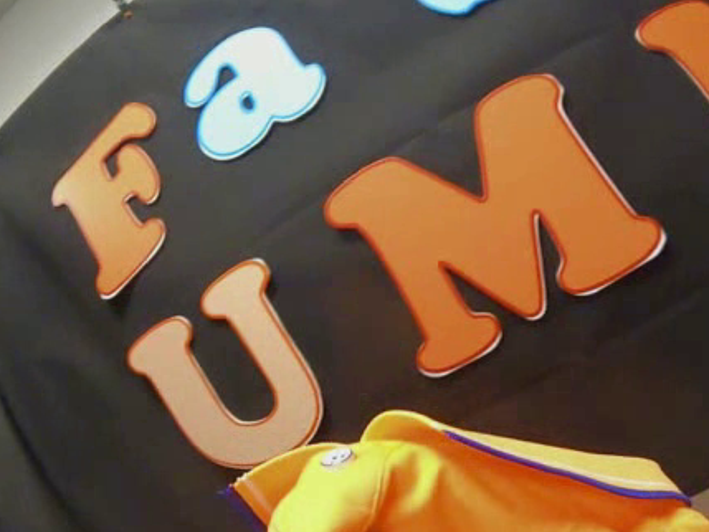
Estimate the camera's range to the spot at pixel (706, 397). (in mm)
About 575 mm
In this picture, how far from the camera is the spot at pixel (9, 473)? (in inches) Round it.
About 30 in
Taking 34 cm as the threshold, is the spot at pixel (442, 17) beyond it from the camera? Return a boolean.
True
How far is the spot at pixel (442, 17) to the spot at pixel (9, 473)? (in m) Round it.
About 1.16 m
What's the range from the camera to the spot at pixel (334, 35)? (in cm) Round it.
About 78 cm
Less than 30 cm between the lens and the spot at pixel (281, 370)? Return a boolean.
False
